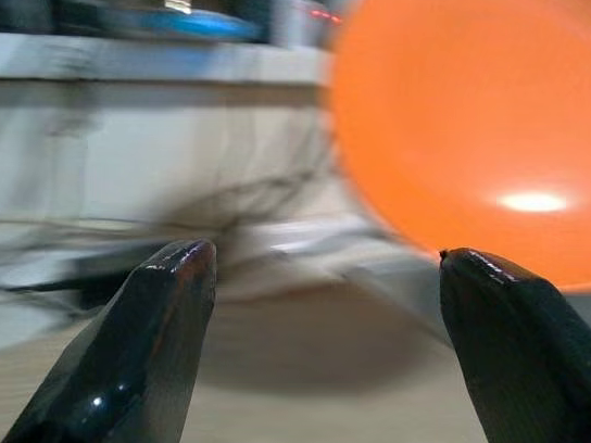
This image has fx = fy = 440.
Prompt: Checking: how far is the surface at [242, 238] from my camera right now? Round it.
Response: 21 inches from the camera.

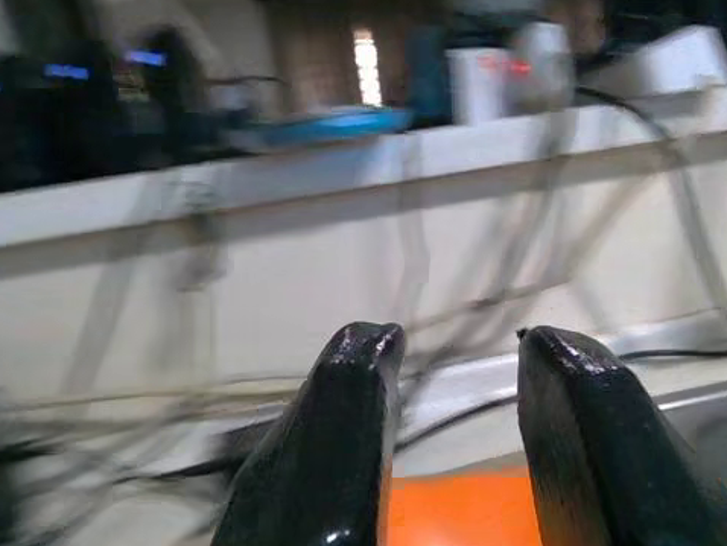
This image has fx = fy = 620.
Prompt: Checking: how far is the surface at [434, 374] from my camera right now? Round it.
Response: 21 inches from the camera.

